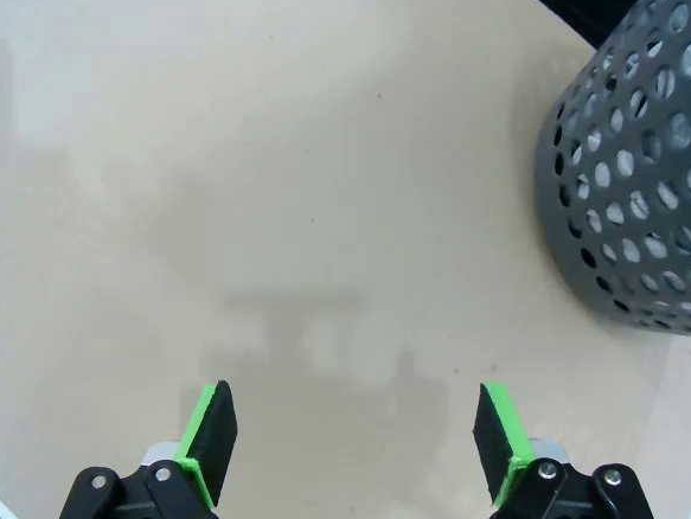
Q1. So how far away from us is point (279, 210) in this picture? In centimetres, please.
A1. 24.9cm

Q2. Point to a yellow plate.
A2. not in the image

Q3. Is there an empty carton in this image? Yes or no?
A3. no

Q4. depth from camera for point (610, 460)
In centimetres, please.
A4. 25.7cm

